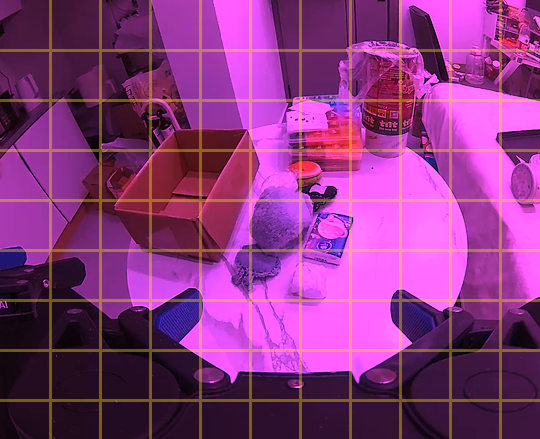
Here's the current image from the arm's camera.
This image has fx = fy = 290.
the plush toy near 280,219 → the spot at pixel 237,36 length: 1.055 m
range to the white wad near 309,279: 0.350 m
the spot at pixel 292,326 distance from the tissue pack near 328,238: 0.129 m
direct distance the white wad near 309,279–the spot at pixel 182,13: 1.039 m
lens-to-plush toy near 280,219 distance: 0.367 m
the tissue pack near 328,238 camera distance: 0.393 m
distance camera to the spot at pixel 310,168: 0.481 m
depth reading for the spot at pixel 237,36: 1.068 m
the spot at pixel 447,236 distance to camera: 0.381 m
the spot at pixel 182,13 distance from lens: 0.849 m
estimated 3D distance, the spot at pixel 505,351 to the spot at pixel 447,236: 0.390 m
